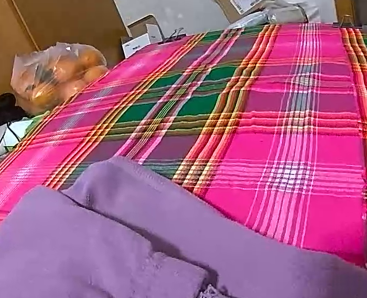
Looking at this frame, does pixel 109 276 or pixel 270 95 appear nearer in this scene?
pixel 109 276

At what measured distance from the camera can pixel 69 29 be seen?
118.2 centimetres

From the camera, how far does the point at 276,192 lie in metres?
0.183

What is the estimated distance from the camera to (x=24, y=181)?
1.027ft

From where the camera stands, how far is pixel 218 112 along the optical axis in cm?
29.0

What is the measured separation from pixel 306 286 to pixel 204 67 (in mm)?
344

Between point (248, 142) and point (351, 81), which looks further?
point (351, 81)

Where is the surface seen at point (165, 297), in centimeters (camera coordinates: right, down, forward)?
(-0.7, 5.9, 11.9)

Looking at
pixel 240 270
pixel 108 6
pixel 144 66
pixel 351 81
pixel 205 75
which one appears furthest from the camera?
pixel 108 6

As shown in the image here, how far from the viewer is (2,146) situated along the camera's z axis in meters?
0.794

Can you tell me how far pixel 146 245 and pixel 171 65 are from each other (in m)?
0.364

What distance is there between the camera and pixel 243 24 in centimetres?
110.1

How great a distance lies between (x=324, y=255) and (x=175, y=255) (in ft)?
0.229

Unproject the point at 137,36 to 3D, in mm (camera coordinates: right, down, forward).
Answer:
(-206, -539, 1446)

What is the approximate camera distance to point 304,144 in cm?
21.7

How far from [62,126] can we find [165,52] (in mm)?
241

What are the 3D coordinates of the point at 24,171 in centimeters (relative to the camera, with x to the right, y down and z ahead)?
(-17.9, 1.7, 33.4)

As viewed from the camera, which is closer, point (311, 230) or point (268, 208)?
point (311, 230)

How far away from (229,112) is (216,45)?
10.03 inches

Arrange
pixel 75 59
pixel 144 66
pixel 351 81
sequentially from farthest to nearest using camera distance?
pixel 75 59
pixel 144 66
pixel 351 81

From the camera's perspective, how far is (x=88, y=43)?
1.285 metres

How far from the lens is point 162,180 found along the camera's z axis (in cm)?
19.4

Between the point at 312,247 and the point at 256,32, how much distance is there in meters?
0.444
